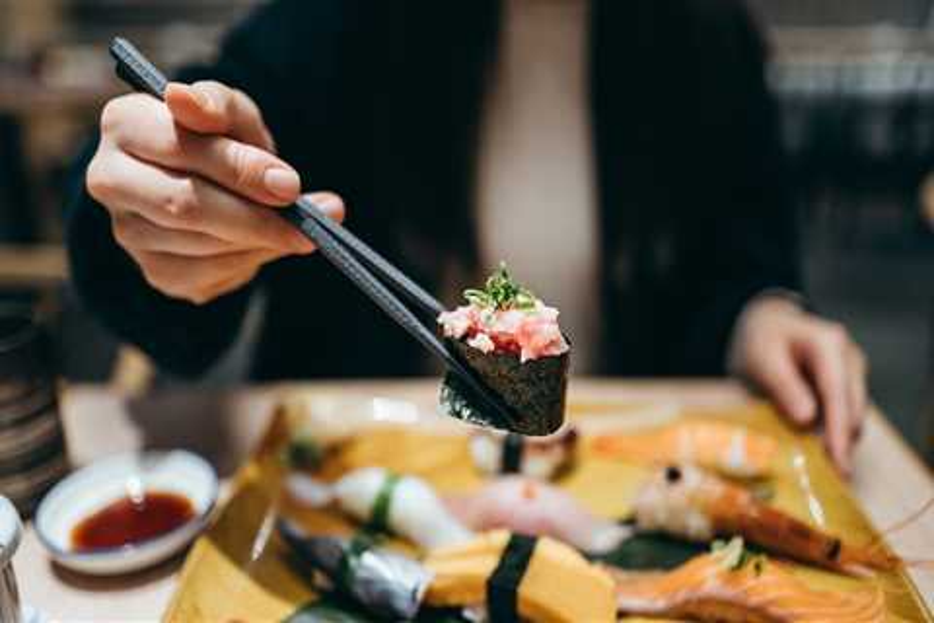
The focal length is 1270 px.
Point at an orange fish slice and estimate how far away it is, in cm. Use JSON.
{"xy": [695, 448], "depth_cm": 55.8}
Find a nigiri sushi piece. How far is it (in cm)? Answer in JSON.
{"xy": [744, 518], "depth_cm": 49.0}
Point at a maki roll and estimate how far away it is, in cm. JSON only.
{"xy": [508, 357], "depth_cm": 42.2}
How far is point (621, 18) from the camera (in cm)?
68.0
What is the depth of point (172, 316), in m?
0.56
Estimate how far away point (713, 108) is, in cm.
72.1
